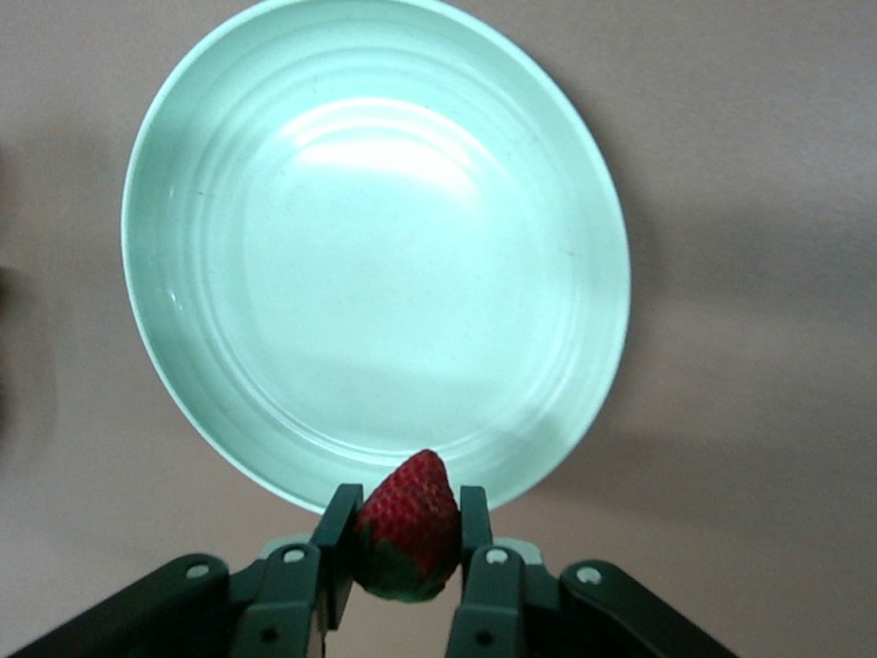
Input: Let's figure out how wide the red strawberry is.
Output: 3.2cm
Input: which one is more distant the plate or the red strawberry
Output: The plate
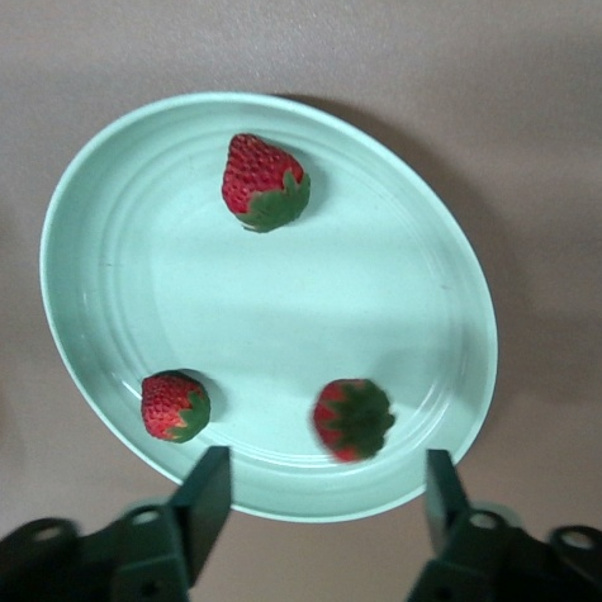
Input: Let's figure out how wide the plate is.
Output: 19.4cm
